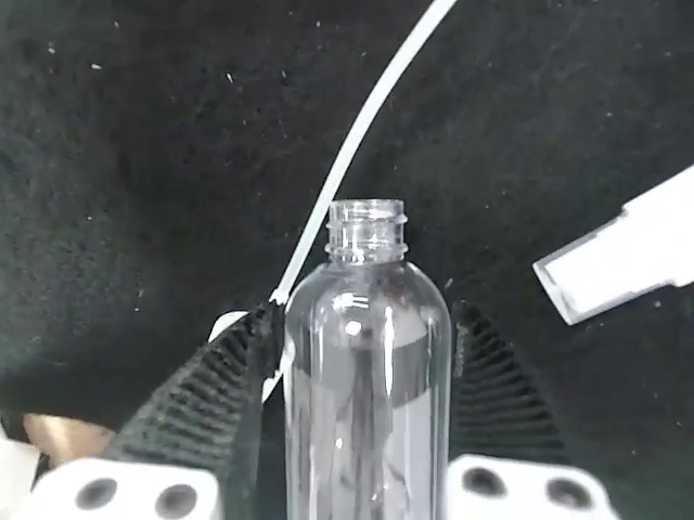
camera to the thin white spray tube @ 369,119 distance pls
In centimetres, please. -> 11.9 centimetres.
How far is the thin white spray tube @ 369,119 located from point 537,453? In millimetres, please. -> 79 millimetres.
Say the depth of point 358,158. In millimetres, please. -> 123 millimetres.
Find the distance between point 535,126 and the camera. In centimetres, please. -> 11.5 centimetres.
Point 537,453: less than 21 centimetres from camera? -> Yes.
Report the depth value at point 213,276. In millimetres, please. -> 139 millimetres.
